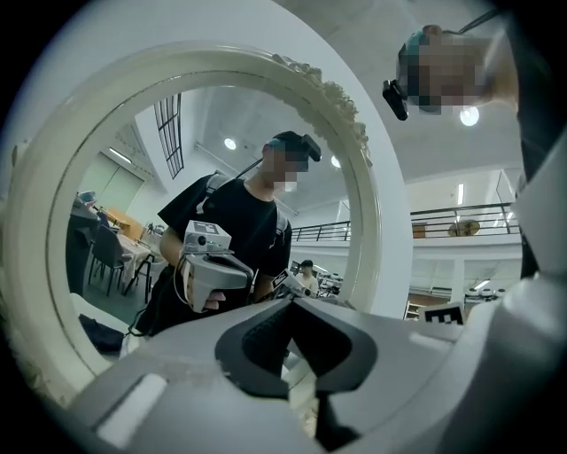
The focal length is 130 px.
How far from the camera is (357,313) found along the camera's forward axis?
0.234 feet

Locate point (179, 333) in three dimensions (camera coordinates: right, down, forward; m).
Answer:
(-0.054, 0.052, 0.046)

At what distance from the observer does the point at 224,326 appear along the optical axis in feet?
0.198

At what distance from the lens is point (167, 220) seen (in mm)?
414

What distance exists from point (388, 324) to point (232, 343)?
80 millimetres

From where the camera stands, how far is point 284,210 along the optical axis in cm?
641.7

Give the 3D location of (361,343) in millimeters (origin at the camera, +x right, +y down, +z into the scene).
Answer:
(34, 51, 45)

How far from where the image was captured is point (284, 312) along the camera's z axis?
0.091 metres

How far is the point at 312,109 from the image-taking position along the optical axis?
21.7 centimetres

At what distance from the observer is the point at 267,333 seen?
0.238ft

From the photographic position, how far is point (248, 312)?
8.0 cm

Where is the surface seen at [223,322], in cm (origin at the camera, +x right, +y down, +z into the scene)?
(-3.6, 5.4, 6.5)

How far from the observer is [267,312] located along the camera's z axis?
0.265 feet
